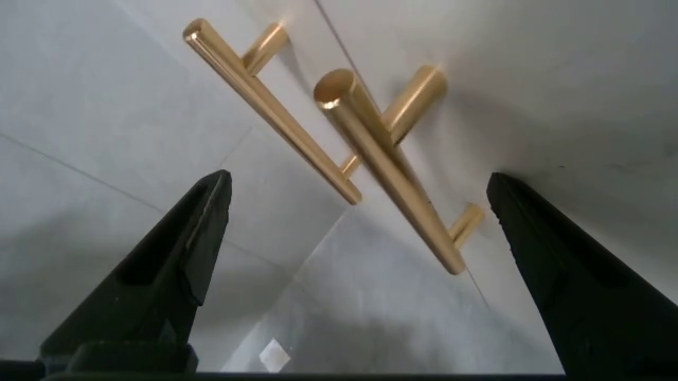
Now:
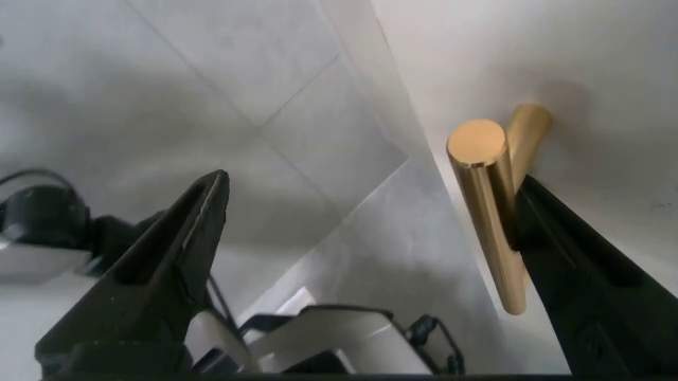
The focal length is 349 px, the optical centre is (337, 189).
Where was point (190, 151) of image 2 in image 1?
[108, 250]
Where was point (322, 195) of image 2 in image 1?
[266, 259]
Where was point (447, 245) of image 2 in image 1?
[394, 294]
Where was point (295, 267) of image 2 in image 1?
[249, 336]
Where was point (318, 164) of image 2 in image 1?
[254, 232]
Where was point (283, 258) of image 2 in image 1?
[238, 329]
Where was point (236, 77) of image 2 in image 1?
[144, 170]
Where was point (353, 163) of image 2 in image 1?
[290, 224]
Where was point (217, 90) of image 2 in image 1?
[125, 186]
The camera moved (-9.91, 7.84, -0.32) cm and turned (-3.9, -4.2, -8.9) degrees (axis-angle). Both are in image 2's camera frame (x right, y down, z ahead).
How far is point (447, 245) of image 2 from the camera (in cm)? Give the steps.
In image 1: (394, 294)
Lens distortion: small
Without the rotation = (394, 294) rotated by (3.9, 4.2, 8.9) degrees = (404, 279)
Parallax in x = 404 - 447 = -43 px
Pixels from centre = 404 - 337 = 67 px
Depth = (focal length · move right - pixels from centre · move ahead) / parallax = (349 · (-9.91) - 67 · (-0.32)) / (-43) = (-3458.59 - (-21.44)) / (-43) = -3437.15 / (-43) = 79.9 cm
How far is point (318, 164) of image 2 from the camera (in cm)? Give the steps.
In image 1: (254, 232)
Lens distortion: small
Without the rotation = (254, 232) rotated by (3.9, 4.2, 8.9) degrees = (277, 197)
Parallax in x = 277 - 318 = -41 px
Pixels from centre = 277 - 337 = -60 px
Depth = (focal length · move right - pixels from centre · move ahead) / parallax = (349 · (-9.91) - (-60) · (-0.32)) / (-41) = (-3458.59 - 19.2) / (-41) = -3477.79 / (-41) = 84.8 cm
